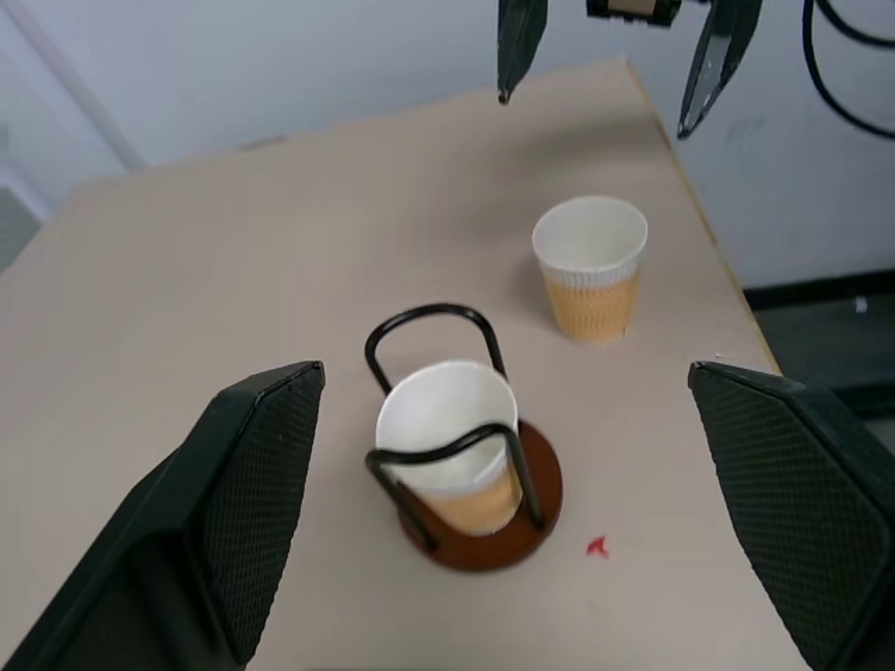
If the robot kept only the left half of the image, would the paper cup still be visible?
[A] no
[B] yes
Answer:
[A] no
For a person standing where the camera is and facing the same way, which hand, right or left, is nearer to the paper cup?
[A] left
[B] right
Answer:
[B] right
